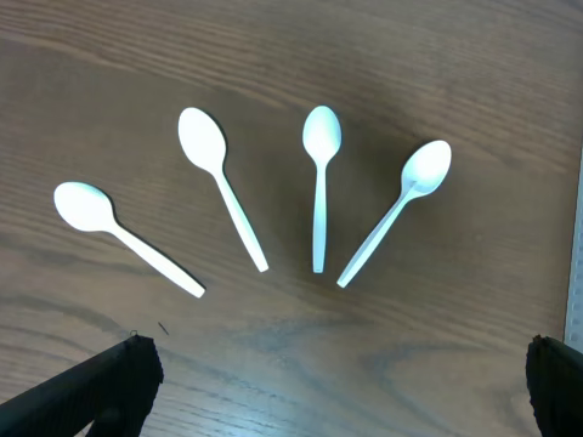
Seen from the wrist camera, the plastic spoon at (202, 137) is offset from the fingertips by 126 millimetres left.
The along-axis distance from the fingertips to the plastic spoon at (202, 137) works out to 290 millimetres.
